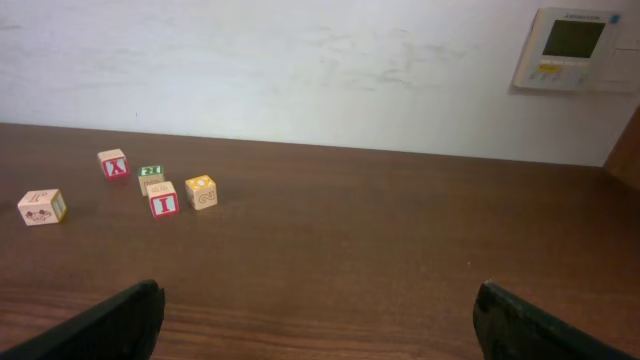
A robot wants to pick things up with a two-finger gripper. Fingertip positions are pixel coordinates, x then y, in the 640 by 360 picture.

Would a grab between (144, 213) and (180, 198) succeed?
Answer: Yes

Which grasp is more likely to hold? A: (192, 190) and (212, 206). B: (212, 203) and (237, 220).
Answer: A

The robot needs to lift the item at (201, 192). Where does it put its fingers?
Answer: [[180, 192], [227, 196]]

